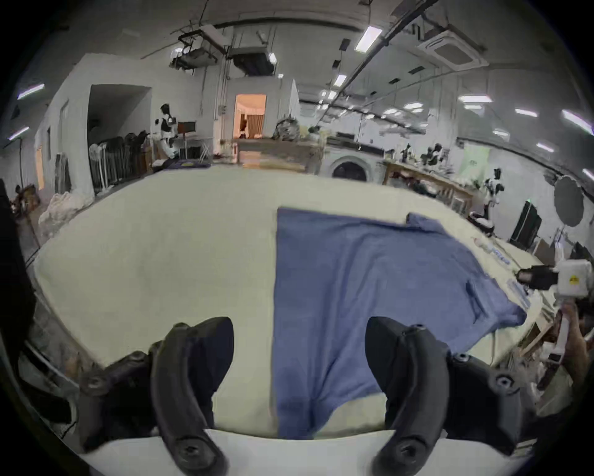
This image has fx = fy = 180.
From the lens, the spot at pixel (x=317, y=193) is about 72.2 cm away.
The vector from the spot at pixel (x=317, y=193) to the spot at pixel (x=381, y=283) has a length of 50.6 cm.
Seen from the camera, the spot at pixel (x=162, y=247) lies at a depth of 30.6 cm.
